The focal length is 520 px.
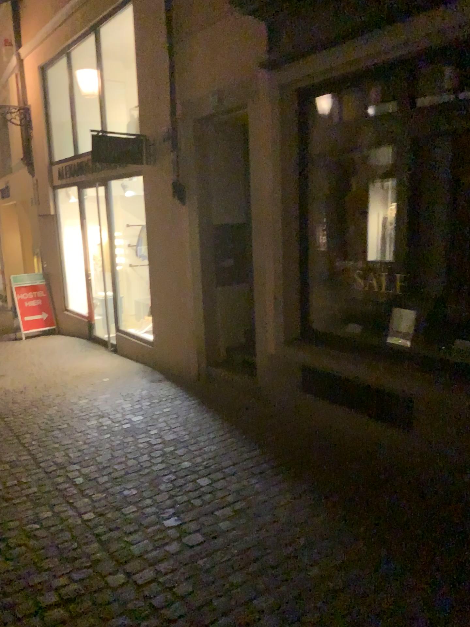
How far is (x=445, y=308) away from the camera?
382 centimetres

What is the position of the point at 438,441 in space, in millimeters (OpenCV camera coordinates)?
(1322, 869, 3373)

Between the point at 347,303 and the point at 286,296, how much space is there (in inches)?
20.9

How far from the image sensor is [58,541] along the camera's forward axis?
9.29 feet

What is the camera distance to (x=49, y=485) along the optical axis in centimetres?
353

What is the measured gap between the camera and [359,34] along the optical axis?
3.42 m

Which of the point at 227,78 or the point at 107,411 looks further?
the point at 107,411

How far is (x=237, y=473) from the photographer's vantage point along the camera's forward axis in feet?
11.5

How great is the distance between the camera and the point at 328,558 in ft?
8.22

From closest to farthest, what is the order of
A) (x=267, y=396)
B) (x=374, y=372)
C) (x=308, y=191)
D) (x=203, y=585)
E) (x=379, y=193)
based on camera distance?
(x=203, y=585), (x=374, y=372), (x=379, y=193), (x=308, y=191), (x=267, y=396)

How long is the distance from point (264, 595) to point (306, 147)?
334 cm

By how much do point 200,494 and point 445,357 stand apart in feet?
6.38

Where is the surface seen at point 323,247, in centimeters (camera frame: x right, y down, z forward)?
(79, -52, 462)

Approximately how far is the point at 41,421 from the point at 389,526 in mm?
3293

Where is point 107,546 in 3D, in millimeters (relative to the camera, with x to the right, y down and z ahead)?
(-669, 1270, 2762)

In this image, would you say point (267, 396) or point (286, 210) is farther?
point (267, 396)

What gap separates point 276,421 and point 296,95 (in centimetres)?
265

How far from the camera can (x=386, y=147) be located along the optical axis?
12.3ft

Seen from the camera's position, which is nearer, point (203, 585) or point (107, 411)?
point (203, 585)

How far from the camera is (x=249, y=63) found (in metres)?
4.38

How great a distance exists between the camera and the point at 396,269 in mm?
4156

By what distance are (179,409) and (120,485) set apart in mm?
1477

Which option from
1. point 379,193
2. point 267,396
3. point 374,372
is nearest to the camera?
point 374,372
